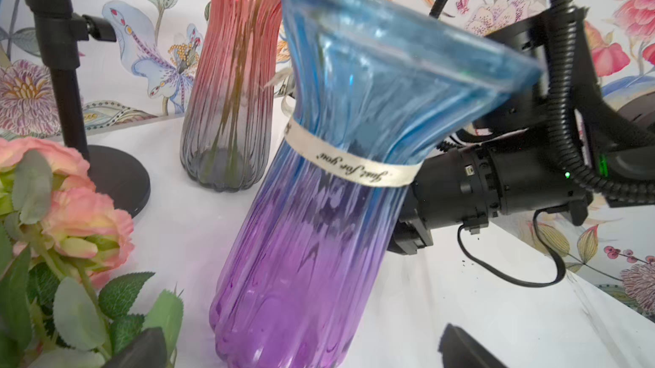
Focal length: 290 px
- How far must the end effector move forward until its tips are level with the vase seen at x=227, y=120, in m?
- 0.225 metres along the approach axis.
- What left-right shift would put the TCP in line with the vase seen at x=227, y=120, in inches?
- 3.1 inches to the left, more or less.
